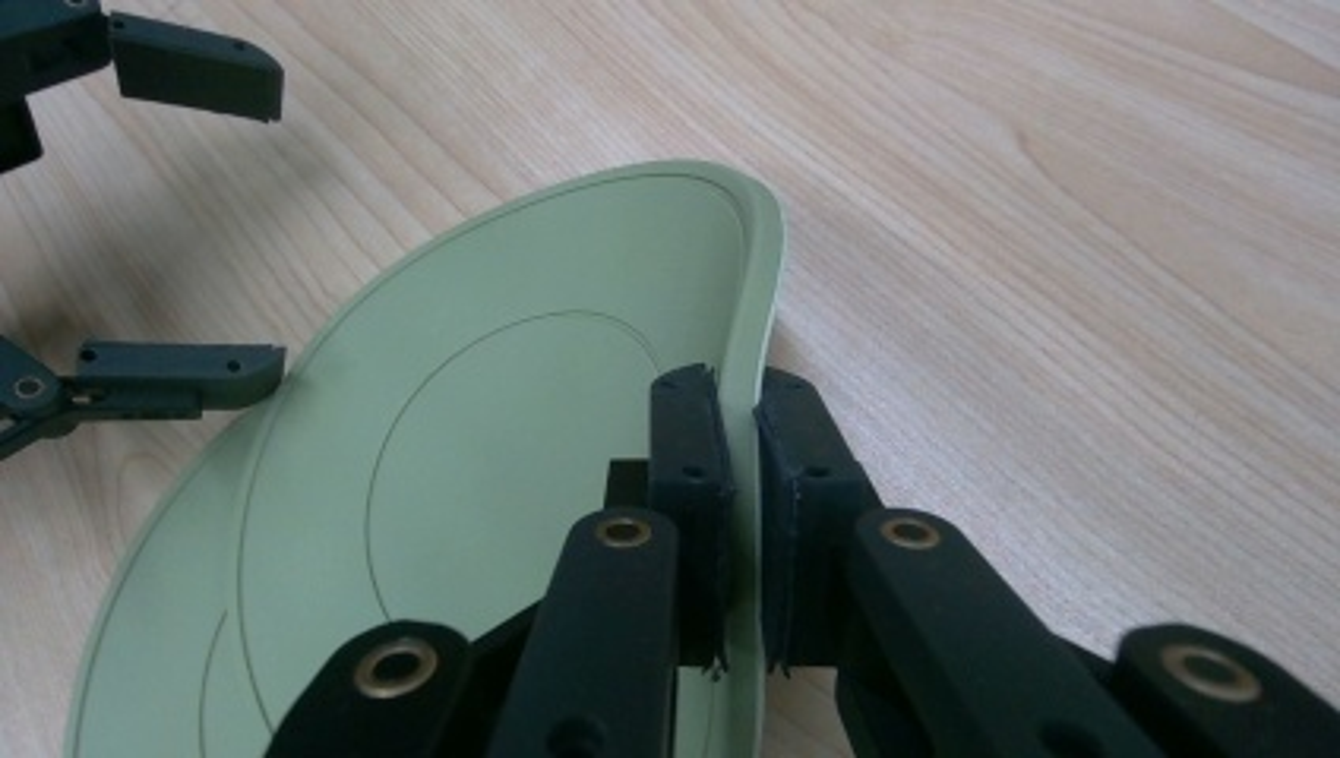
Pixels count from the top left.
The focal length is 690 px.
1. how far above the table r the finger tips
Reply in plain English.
To bring its tips level with the table, the hand must descend 5.0 cm.
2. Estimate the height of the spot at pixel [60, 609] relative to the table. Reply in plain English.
Measured up from the table, the spot at pixel [60, 609] is at 0.0 cm.
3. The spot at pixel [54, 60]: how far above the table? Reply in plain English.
Measured up from the table, the spot at pixel [54, 60] is at 5.7 cm.
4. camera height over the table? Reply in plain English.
The lens's height over the table is 15.7 cm.
